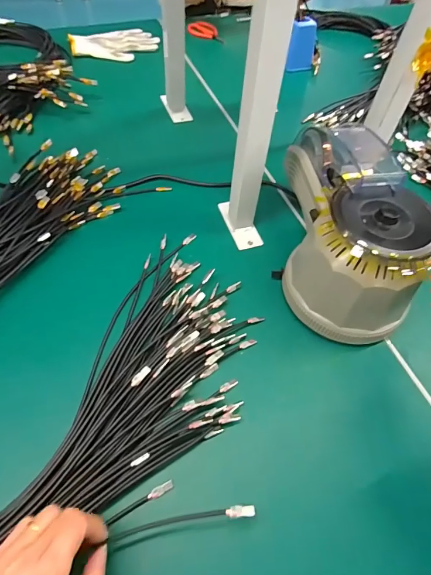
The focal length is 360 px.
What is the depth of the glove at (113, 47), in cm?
83.3
